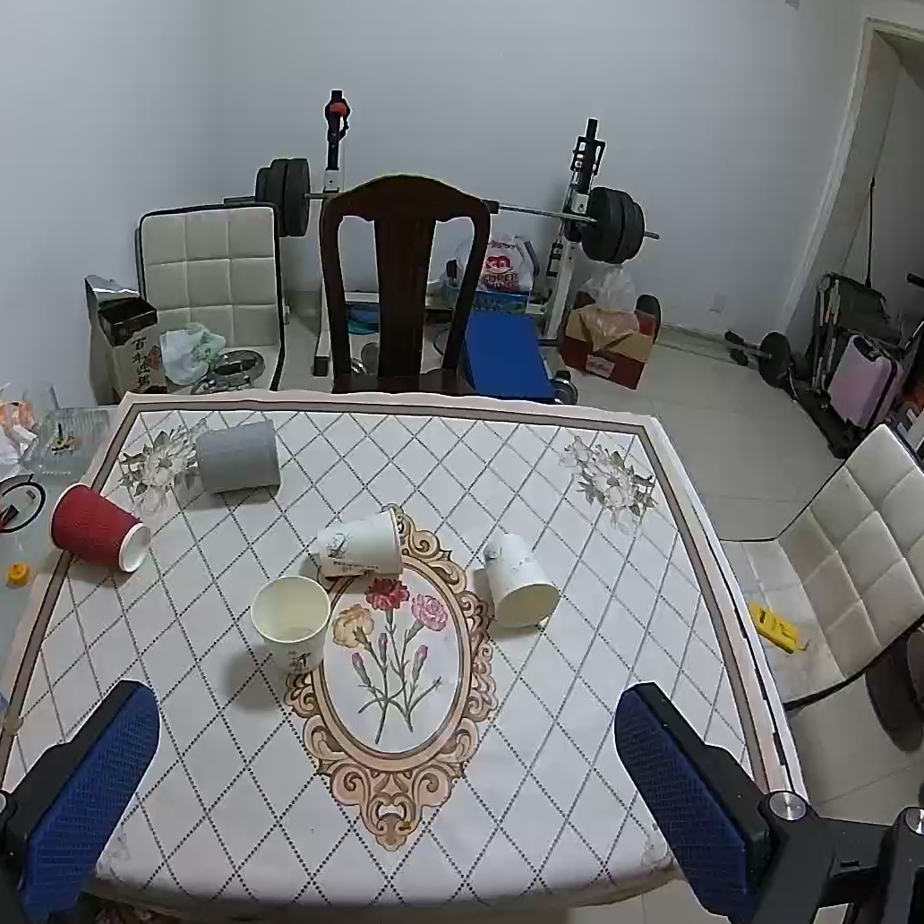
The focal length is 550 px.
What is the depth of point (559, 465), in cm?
78.2
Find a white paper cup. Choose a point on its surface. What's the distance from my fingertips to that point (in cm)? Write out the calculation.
Where the fingertips would meet: at (389, 680), depth ≈ 12.9 cm
White paper cup: at (526, 597), depth ≈ 56.6 cm
Ahead = object depth - fingertip depth = 56.6 - 12.9 = 43.7 cm
Right of the fingertips ≈ 14.8 cm
Down from the fingertips ≈ 3.6 cm
Distance = sqrt(ahead^2 + right^2 + down^2) = sqrt(43.7^2 + 14.8^2 + 3.6^2) = 46.3 cm
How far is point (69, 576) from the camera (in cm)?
61.3
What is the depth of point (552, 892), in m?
0.416
